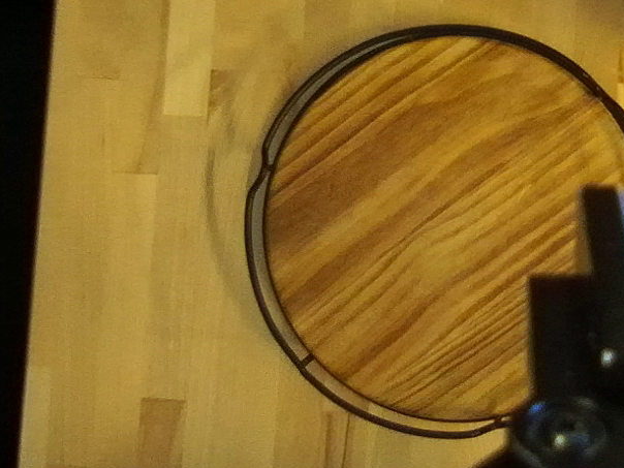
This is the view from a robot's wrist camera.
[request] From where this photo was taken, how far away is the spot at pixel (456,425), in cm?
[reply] 65.1 cm
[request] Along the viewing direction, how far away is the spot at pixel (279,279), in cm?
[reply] 66.5 cm
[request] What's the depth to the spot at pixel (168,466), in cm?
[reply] 70.8 cm
